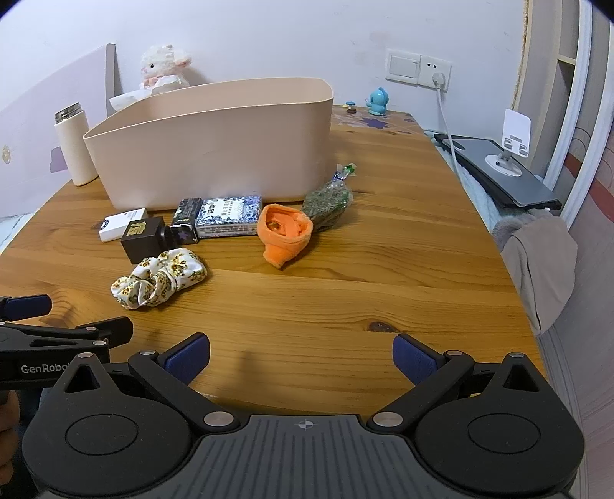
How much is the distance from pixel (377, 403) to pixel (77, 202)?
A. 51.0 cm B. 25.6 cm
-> A.
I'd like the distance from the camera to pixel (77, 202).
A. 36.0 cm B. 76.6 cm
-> A.
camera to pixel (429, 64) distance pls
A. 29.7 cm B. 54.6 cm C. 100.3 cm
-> B.
